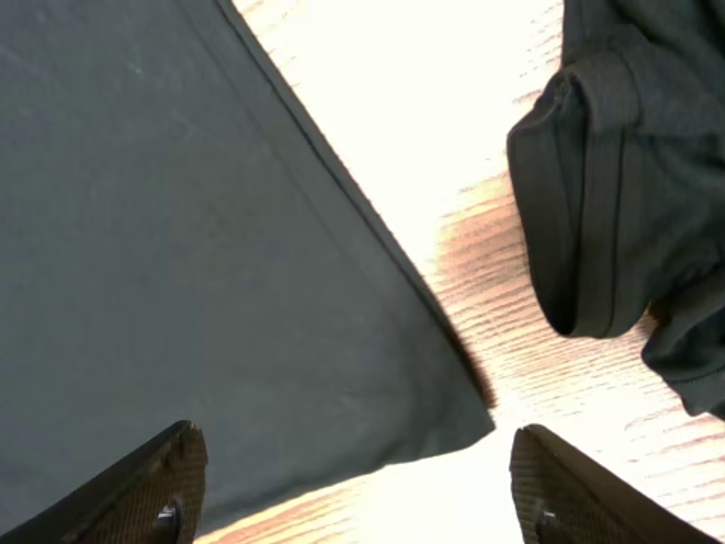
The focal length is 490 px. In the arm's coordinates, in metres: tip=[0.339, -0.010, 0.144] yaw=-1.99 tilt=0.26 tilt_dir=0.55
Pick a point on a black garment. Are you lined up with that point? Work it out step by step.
Black garment: pixel (678, 135)
Spot straight below the gripper: (425, 256)
Gap right in the image ≈ 0.090 m
Gap up in the image ≈ 0.059 m
Image right, in the arm's axes = (cos(yaw), sin(yaw)) = (cos(-1.99), sin(-1.99)) = (-0.407, -0.913)
Image up, in the arm's axes = (-sin(yaw), cos(yaw)) = (0.913, -0.407)
Move = gap right × image right + gap up × image up = 0.090 × (-0.407, -0.913) + 0.059 × (0.913, -0.407) = (0.017, -0.106) m
Goal = tip + move = (0.339, -0.010) + (0.017, -0.106) = (0.356, -0.116) m
Distance to move = √(0.017² + (-0.106)²) = 0.107 m
Lined up (within 0.02 m)? 0.107 ≥ 0.02, so no
